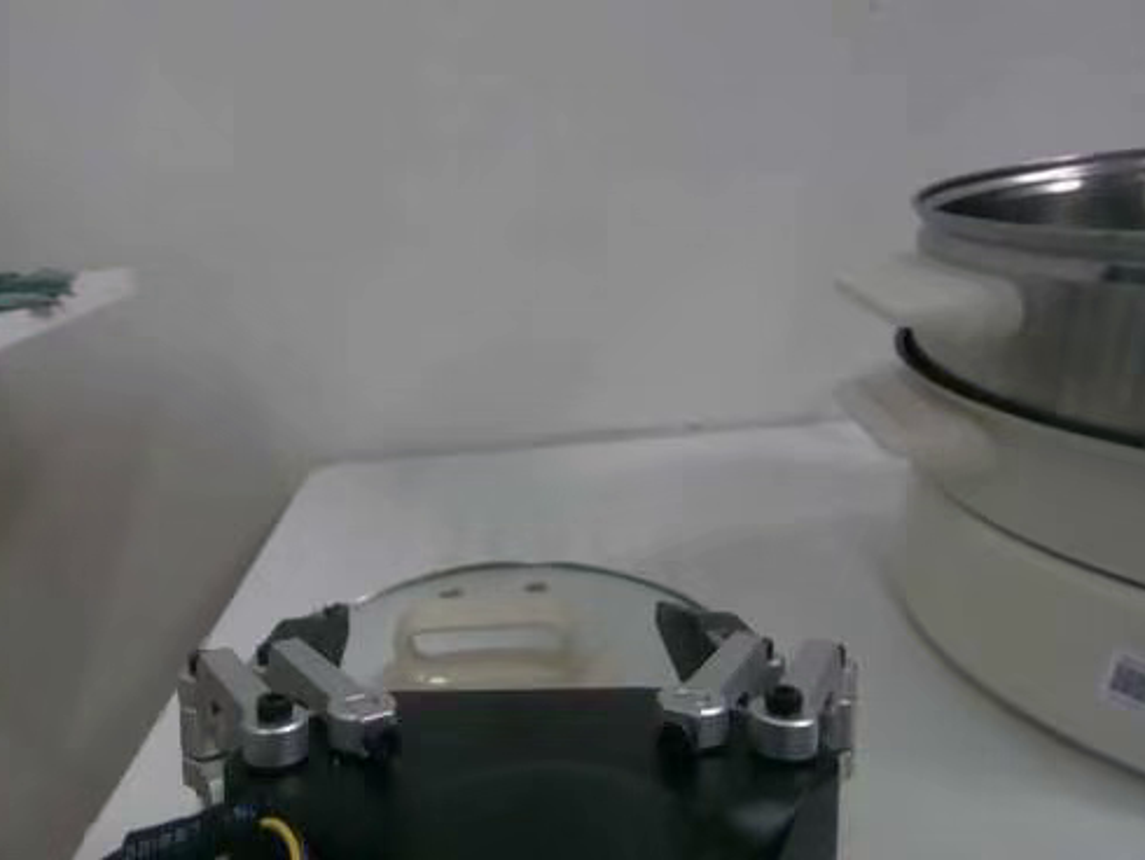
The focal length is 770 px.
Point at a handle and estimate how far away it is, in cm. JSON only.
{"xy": [959, 304], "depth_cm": 29.8}
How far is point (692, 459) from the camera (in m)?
0.63
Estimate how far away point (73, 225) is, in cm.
67.3
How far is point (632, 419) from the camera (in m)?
0.69
